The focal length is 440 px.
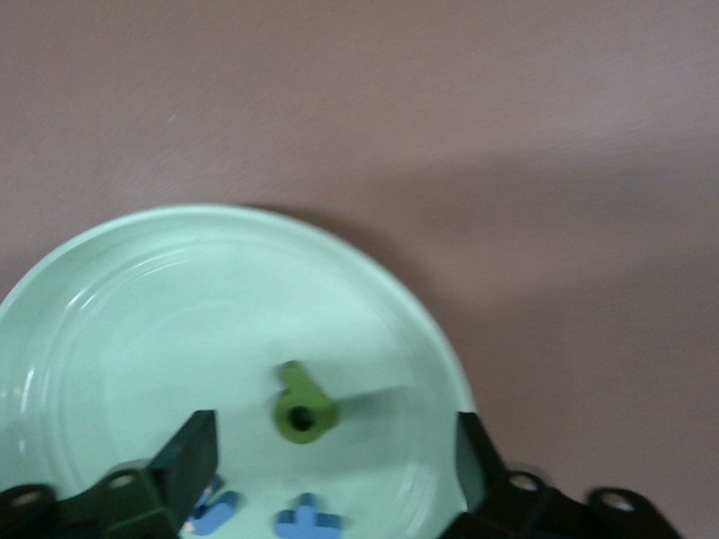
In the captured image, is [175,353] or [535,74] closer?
[535,74]

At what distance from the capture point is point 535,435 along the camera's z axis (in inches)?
7.48

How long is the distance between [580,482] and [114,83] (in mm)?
259

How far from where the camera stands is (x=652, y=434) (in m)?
0.188

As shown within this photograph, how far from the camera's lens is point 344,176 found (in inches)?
6.80

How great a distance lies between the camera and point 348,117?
0.169 metres

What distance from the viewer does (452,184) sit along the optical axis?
0.564 ft

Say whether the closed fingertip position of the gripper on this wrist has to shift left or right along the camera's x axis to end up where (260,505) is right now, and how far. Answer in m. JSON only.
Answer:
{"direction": "left", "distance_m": 0.036}

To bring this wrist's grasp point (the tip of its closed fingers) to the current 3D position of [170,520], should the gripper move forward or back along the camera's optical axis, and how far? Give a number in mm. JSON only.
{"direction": "back", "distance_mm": 79}

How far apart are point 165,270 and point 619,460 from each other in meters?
0.211

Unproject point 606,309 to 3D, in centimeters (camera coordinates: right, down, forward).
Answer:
(10.0, 1.5, 17.9)

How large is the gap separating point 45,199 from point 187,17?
94mm

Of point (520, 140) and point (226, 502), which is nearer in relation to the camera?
point (520, 140)

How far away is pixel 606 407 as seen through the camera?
18.7 cm

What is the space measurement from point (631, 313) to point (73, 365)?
236 millimetres

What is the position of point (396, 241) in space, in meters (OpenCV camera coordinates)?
(0.013, -0.013, 0.177)

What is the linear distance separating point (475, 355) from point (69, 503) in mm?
145

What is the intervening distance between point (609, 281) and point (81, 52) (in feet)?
0.750

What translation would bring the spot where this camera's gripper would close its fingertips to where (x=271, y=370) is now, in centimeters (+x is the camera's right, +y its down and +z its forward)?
(-2.8, -2.2, 1.9)

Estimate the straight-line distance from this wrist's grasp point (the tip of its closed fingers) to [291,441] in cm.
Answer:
2.7

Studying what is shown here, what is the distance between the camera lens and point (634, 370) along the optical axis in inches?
7.21

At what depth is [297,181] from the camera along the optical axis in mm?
174

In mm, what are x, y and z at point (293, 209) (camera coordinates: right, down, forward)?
(-28, -26, 176)

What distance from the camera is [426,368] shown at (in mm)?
167
